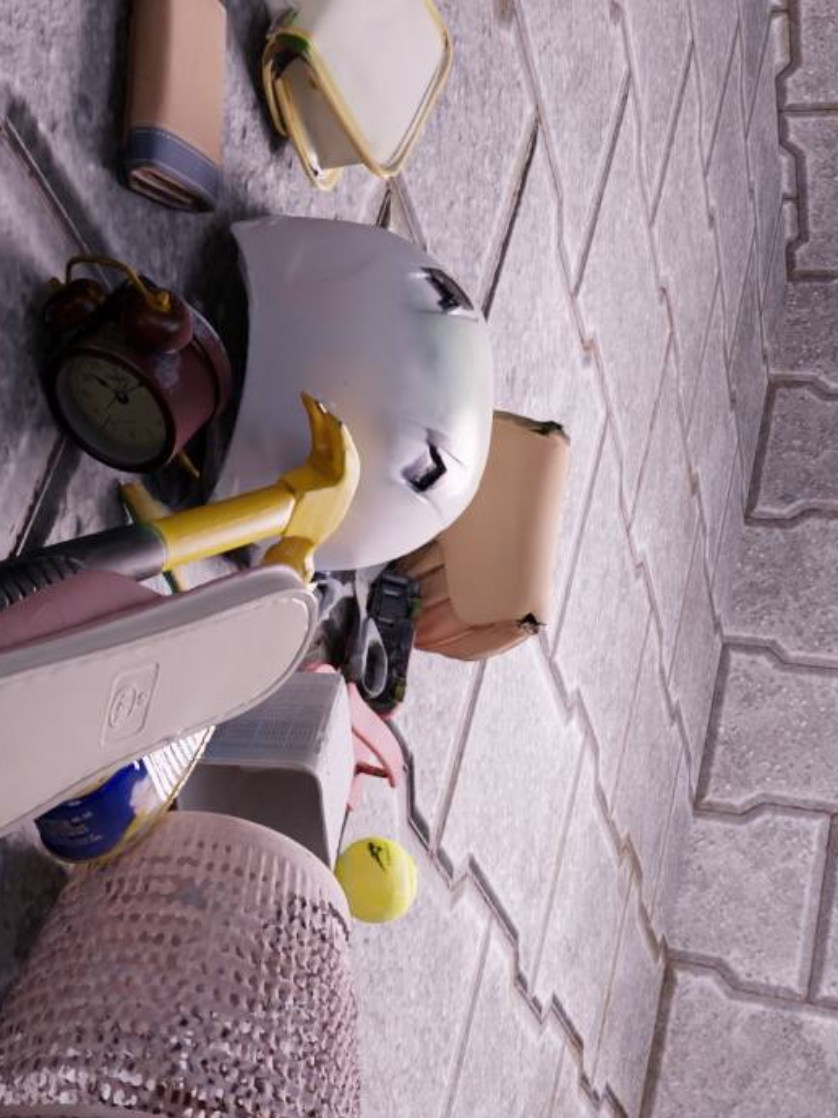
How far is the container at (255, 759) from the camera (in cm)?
91.3
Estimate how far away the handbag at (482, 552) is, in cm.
117.7
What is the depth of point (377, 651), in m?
1.105
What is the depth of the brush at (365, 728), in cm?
104.3
